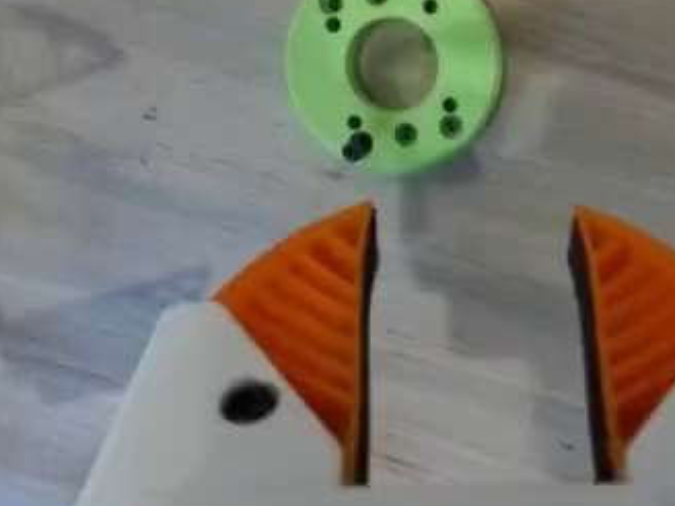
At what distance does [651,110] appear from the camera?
11.80 inches

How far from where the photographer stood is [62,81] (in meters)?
0.35

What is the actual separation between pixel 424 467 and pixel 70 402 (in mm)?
175

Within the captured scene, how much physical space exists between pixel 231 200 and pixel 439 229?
0.10m

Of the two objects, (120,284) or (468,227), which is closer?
(468,227)

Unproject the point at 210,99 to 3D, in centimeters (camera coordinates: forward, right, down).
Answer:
(34.2, -5.5, -6.8)

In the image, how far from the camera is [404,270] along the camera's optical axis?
1.124ft

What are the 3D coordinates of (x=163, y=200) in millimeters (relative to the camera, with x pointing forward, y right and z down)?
(359, -77, -24)

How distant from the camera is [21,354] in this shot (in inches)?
15.57

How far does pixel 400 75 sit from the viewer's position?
0.32 m

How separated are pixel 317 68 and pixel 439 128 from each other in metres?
0.06

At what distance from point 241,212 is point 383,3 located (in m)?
0.12

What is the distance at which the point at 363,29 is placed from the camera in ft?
1.00

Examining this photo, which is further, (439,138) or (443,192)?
(443,192)

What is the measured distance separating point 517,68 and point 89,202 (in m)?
0.20

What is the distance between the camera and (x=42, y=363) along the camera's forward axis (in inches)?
15.52

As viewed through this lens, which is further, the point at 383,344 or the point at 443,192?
the point at 383,344

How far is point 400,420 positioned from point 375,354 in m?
0.04

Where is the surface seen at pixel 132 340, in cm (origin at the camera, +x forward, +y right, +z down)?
(38.1, -9.5, 4.1)

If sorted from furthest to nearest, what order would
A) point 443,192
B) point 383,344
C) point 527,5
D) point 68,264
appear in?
point 68,264 > point 383,344 > point 443,192 > point 527,5

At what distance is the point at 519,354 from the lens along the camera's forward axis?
1.117 ft

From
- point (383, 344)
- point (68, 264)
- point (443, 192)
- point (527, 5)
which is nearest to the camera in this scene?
point (527, 5)

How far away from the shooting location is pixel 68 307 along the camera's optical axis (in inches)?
15.09
